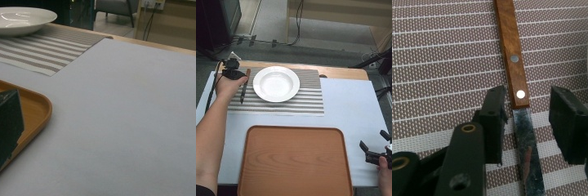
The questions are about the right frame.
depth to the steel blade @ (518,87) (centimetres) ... 13.1
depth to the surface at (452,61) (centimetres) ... 14.1
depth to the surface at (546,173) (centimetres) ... 12.9
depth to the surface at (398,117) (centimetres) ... 13.0
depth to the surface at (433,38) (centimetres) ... 14.4
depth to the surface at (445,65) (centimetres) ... 14.0
